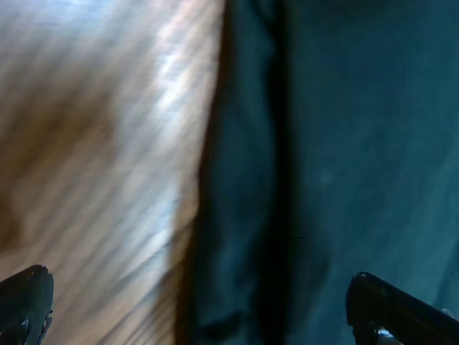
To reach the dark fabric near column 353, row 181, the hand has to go right.
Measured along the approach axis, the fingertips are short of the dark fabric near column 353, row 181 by 49 millimetres.
